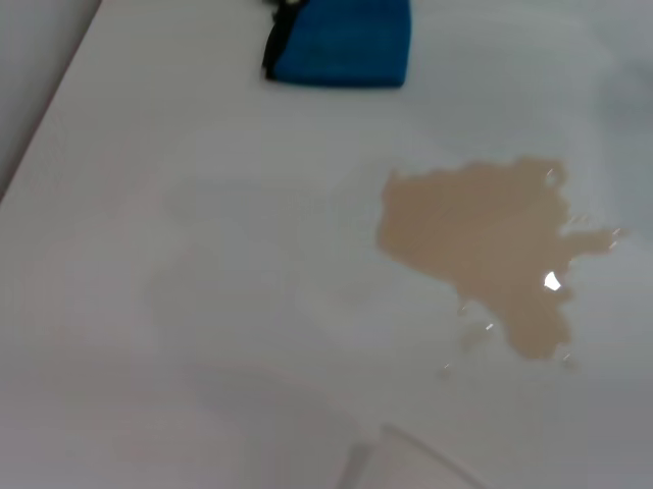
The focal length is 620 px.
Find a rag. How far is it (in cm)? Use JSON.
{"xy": [342, 42], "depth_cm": 51.3}
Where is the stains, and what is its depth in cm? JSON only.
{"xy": [480, 239], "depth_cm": 40.7}
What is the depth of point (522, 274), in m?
0.390
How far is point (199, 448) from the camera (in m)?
0.344
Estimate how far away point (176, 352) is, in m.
0.377
